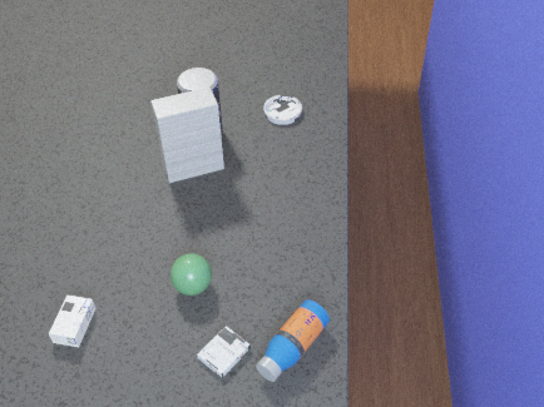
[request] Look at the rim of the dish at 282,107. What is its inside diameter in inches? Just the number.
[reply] 2.4
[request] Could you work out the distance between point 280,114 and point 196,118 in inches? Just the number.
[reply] 8.8
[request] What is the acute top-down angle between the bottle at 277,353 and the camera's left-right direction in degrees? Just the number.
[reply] 52
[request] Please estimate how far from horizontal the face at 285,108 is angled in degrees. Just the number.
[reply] 1
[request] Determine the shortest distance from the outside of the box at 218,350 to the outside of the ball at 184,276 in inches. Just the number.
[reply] 2.4
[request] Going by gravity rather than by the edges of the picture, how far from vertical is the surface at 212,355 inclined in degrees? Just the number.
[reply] 89
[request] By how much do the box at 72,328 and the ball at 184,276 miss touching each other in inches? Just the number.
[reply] 4.2
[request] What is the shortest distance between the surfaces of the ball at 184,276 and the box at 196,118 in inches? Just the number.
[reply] 6.9
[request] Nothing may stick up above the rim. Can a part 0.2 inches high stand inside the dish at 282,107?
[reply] Yes.
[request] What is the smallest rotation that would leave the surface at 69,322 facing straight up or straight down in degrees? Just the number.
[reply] 0
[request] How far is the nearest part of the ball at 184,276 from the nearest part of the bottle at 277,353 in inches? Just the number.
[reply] 4.7
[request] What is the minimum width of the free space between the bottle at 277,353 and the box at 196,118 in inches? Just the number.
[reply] 11.7
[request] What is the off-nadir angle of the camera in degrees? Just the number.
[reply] 41
